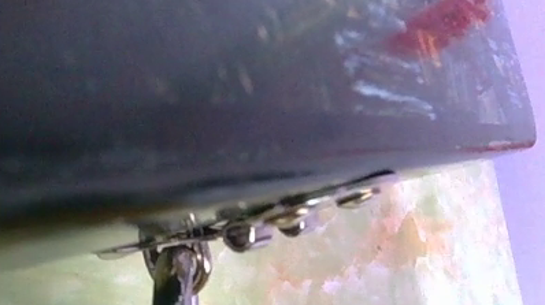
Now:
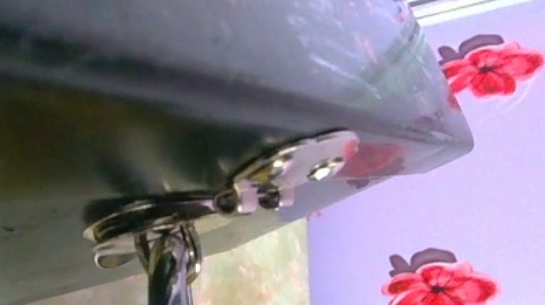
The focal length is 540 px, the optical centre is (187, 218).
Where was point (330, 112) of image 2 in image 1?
moved
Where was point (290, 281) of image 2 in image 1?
[483, 194]
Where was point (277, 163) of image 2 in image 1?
moved
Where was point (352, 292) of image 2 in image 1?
out of view
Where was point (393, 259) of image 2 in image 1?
out of view
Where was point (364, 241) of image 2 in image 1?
out of view
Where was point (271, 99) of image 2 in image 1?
moved
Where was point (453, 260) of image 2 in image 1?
out of view
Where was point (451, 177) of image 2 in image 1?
out of view
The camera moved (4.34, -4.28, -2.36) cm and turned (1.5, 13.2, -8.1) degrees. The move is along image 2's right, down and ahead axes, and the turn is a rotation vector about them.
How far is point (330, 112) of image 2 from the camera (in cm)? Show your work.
In image 1: it moved, so can't triangulate
Estimated depth ≈ 7.2 cm
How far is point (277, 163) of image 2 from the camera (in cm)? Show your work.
In image 1: it moved, so can't triangulate
Estimated depth ≈ 7.1 cm
